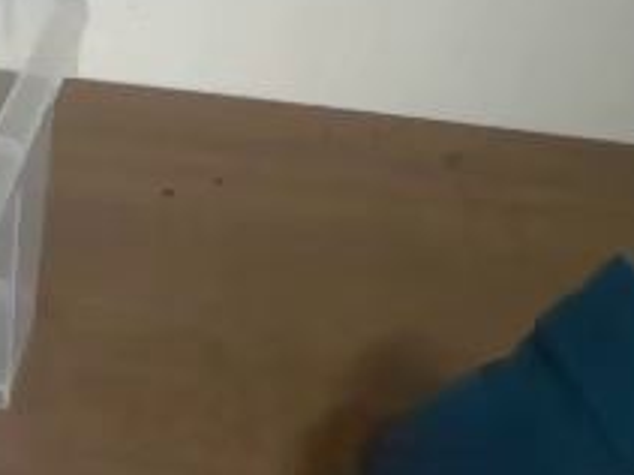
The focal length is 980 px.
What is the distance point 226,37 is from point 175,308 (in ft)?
0.830

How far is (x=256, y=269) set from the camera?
45.5 centimetres

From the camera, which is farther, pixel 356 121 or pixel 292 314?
pixel 356 121

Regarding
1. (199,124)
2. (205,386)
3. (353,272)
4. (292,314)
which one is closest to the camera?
(205,386)

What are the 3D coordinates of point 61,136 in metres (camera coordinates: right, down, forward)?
(-0.145, -0.057, 0.541)

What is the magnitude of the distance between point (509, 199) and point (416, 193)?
0.172ft

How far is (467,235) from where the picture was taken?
514 millimetres

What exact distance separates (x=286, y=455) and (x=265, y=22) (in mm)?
338

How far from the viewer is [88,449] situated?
0.338 metres

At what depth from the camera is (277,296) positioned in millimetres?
440

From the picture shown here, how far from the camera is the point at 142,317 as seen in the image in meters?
0.410

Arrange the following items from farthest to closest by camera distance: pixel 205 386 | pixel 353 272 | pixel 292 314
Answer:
pixel 353 272
pixel 292 314
pixel 205 386

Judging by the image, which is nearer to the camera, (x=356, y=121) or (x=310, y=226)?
(x=310, y=226)

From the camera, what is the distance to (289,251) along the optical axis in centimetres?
47.5

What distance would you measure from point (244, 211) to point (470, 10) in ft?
0.695

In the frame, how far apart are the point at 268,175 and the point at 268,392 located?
183 millimetres

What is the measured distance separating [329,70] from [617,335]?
38.3 cm

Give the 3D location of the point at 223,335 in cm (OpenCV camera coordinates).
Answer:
(-4.0, 4.1, 40.9)

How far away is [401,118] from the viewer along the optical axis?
630 mm

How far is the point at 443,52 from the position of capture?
0.626 m

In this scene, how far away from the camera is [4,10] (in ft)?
1.128

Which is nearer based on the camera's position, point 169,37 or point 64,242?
point 64,242

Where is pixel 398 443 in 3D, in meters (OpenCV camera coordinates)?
(0.024, 0.063, 0.302)
